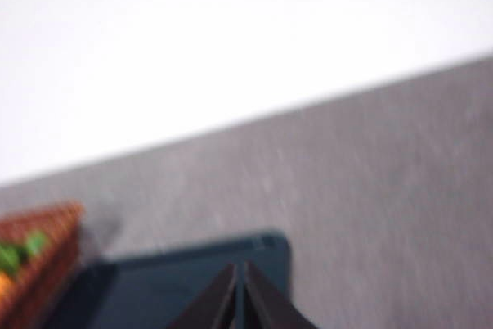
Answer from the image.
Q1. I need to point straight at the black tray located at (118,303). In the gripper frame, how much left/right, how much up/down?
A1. 118 millimetres left, 169 millimetres down

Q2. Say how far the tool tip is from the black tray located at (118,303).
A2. 282 millimetres

